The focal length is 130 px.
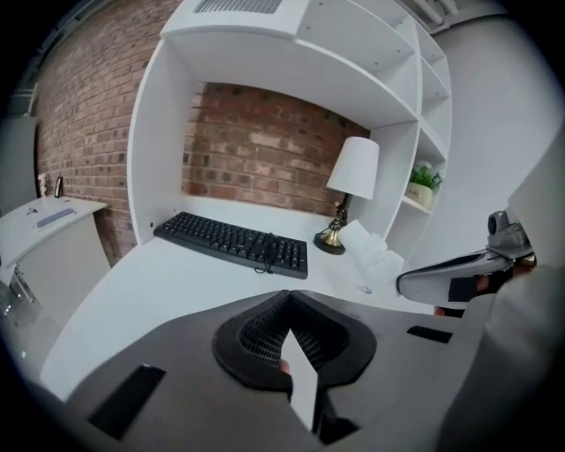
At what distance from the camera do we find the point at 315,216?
0.562m

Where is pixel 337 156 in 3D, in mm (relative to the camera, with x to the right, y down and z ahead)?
(234, -311, 550)

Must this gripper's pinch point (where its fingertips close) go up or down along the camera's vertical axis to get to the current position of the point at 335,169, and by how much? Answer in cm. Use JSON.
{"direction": "up", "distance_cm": 23.0}

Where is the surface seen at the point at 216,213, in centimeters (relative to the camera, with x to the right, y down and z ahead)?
(-26.7, -4.4, 47.7)

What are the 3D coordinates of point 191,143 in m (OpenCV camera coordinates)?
(-0.380, -0.325, 0.418)

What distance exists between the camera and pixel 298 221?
0.552 metres

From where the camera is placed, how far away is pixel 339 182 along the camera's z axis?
37.3cm

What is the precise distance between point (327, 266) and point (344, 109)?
0.547 meters

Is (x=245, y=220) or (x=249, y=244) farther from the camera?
(x=245, y=220)

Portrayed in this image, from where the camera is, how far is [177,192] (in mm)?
389

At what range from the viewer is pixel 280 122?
0.453 metres

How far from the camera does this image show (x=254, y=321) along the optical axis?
0.202 feet

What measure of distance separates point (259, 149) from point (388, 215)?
527 millimetres

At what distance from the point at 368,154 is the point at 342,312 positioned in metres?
0.421

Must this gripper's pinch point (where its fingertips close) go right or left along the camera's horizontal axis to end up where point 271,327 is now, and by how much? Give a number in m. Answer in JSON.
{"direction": "left", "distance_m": 0.018}

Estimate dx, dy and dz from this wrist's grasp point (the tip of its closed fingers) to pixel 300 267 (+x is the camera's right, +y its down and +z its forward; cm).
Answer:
(2.5, 4.6, 19.3)

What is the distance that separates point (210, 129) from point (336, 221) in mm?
597

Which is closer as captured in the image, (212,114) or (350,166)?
(350,166)

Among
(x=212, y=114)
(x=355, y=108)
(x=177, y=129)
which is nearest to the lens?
(x=177, y=129)

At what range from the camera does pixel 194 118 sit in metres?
0.380

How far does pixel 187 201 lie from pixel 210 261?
31.1 centimetres

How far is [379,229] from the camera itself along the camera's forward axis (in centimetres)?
39.8

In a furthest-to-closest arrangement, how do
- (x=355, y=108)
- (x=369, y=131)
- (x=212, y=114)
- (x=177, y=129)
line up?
(x=369, y=131) → (x=212, y=114) → (x=355, y=108) → (x=177, y=129)

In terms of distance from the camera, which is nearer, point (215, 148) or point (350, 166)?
point (350, 166)

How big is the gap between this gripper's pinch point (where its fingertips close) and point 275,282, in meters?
0.182

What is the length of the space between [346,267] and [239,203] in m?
0.431

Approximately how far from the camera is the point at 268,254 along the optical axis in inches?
12.56
